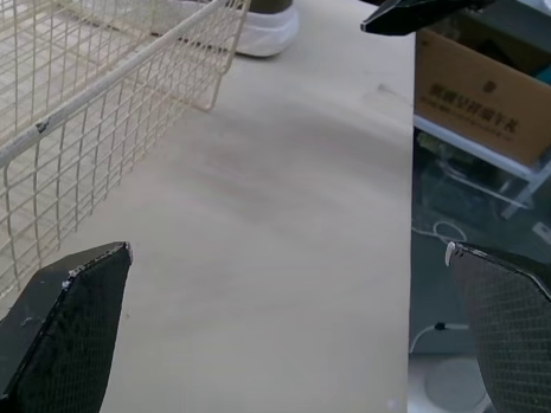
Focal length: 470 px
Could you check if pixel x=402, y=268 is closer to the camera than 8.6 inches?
nope
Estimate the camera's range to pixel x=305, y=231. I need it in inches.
12.2 inches
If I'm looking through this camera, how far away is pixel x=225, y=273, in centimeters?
25.9 centimeters
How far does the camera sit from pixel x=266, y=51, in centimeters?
45.9 centimeters
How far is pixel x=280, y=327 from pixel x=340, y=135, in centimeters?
21.5 centimeters
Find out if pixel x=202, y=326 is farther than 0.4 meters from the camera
nope
